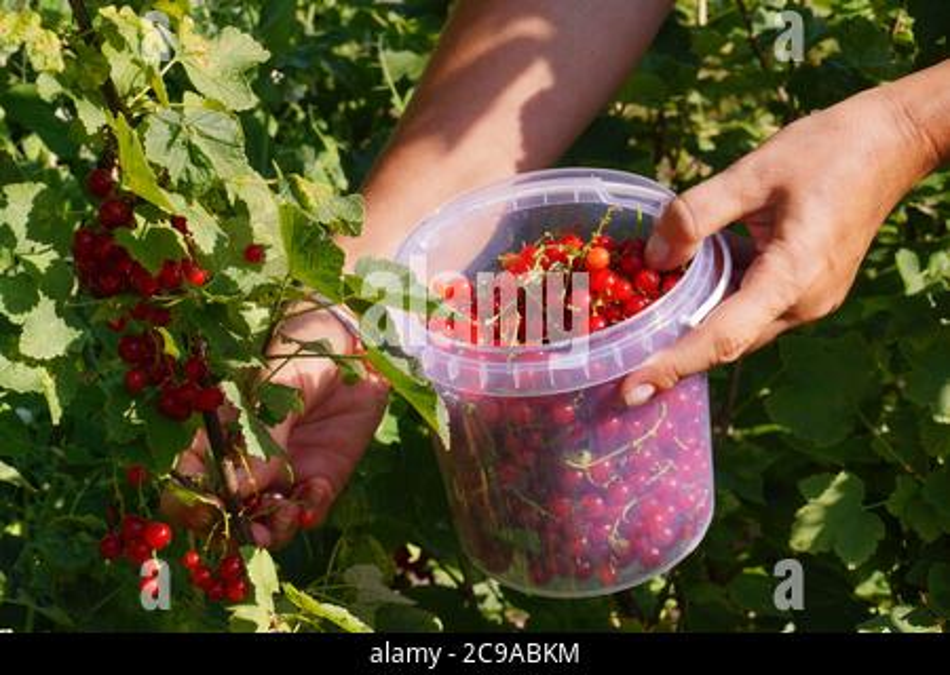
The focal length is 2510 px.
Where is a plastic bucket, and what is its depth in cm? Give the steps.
Location: (566, 401)
Opposite edges: (537, 174), (596, 591)
Apparent size = √((596 - 537)² + (591 - 174)²) = 421 px
Physical size ≈ 17.0 cm
Distance = focal length × physical size / apparent size = 2510 × 17.0 / 421 = 101.4 cm
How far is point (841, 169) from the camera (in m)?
1.027
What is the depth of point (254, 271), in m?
0.870
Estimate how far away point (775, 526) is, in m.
1.247
